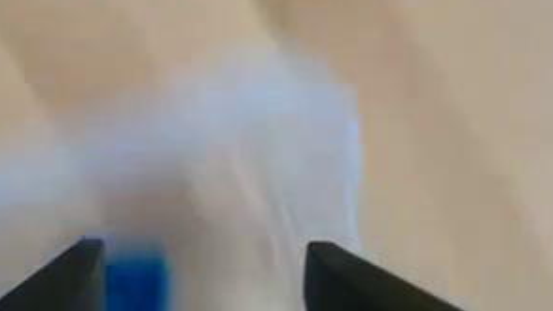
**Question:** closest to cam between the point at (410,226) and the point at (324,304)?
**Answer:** point at (324,304)

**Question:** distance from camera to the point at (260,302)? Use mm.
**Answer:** 231

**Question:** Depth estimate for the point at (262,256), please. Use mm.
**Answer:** 233

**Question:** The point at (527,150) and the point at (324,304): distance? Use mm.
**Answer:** 181

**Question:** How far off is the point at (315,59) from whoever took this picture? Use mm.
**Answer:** 244

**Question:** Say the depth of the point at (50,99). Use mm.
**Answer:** 224

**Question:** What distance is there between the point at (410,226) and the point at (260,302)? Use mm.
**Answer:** 63

